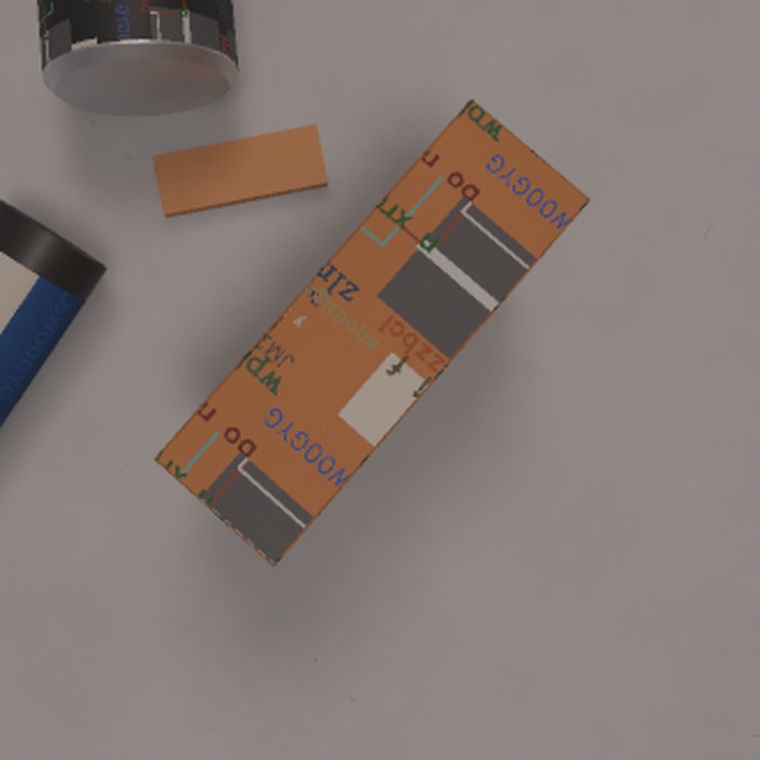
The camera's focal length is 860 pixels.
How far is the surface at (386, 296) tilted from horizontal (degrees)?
0°.
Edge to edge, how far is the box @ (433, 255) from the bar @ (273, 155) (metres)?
0.030 m.
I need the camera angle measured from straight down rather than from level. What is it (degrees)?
4°.
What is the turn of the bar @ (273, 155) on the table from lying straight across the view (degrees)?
11°.
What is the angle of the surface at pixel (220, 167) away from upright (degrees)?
90°.
